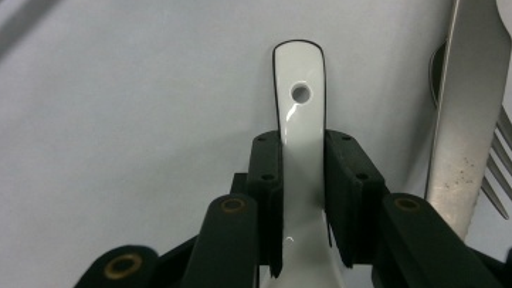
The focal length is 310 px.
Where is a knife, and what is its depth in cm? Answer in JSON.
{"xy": [480, 43], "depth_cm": 9.6}
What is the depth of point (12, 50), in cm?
10.4
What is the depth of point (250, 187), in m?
0.07
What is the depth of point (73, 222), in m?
0.11
